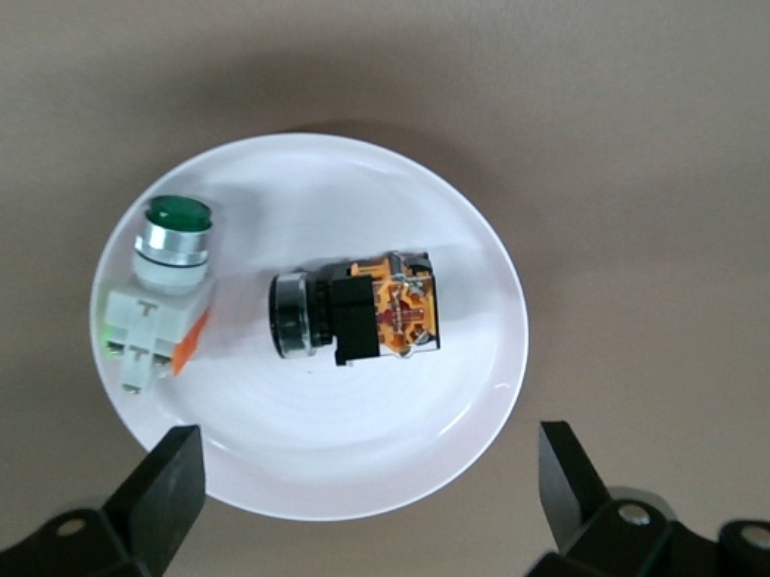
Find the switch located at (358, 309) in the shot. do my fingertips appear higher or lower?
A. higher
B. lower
B
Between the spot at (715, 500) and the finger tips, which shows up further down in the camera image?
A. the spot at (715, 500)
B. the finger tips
A
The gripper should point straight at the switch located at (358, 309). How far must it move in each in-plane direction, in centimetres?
0.8cm to the left; 1.8cm up.
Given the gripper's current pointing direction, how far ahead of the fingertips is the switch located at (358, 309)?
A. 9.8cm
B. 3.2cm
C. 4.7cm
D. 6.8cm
D
